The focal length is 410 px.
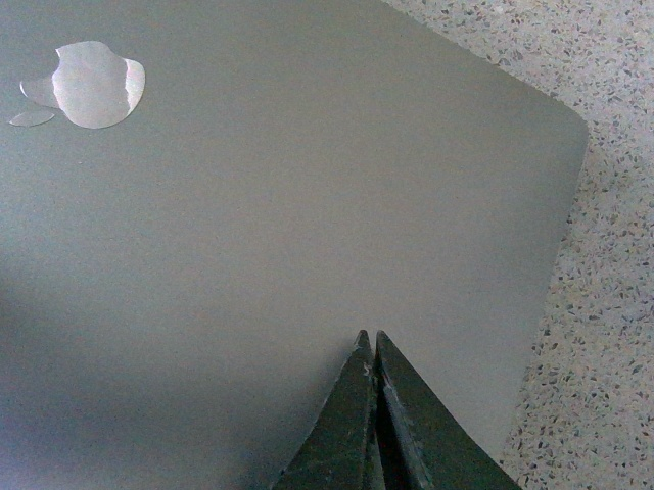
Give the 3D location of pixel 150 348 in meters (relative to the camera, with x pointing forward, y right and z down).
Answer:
(0.094, -0.041, 0.023)

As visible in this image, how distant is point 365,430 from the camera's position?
2.63 inches

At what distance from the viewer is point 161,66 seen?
0.115 meters

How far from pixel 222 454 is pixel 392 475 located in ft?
0.128

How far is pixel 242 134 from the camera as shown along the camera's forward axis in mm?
115

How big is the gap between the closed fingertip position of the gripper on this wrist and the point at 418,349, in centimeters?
2.2

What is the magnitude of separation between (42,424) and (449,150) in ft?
0.444

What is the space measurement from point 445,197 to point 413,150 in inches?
0.72

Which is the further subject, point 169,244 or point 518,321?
point 518,321

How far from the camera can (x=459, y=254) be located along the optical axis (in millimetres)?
126

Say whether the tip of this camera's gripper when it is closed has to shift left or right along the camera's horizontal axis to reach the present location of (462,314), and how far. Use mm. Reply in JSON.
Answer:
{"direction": "right", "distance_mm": 33}

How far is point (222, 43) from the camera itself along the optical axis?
0.121 metres

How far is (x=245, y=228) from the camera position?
0.352 feet

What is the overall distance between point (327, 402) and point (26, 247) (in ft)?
0.258

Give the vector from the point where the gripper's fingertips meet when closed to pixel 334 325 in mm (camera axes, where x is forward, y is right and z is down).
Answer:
(6, -6, -3)

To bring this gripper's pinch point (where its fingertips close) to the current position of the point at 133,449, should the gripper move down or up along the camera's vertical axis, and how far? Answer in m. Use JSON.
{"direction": "down", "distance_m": 0.021}

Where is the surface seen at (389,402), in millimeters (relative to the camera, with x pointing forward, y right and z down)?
(77, 12, 29)

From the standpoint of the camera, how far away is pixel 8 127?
3.97 inches

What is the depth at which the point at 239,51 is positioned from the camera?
0.401 ft

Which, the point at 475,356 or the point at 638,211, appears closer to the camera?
the point at 475,356

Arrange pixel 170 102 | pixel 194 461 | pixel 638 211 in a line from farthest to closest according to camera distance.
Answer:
pixel 638 211 → pixel 170 102 → pixel 194 461

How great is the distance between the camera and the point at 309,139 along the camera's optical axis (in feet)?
0.394

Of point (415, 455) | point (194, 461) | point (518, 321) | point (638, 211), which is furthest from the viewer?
point (638, 211)

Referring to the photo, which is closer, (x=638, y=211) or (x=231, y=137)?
(x=231, y=137)

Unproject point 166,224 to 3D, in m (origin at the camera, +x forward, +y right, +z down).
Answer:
(0.102, -0.041, -0.007)

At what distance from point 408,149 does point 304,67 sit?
42 mm
